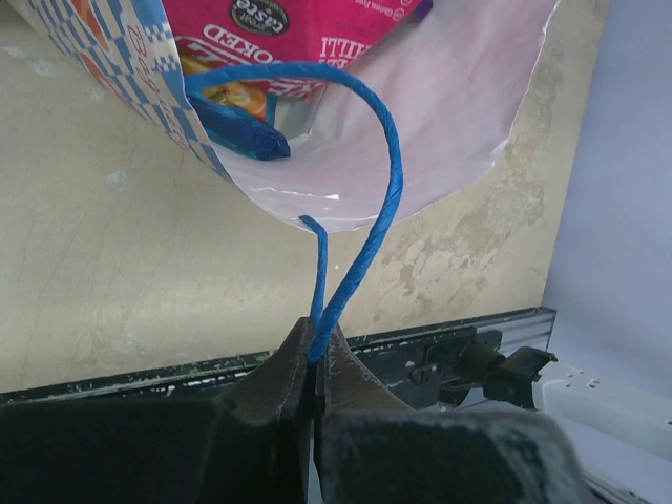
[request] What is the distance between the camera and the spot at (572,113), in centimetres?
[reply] 73.3 centimetres
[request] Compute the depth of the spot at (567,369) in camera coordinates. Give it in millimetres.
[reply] 557 millimetres
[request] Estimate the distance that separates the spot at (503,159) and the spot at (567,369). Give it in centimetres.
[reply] 32.6 centimetres
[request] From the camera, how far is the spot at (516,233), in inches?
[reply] 28.2 inches
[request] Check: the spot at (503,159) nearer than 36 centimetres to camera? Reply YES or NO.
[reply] NO
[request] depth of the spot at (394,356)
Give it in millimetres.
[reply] 592 millimetres
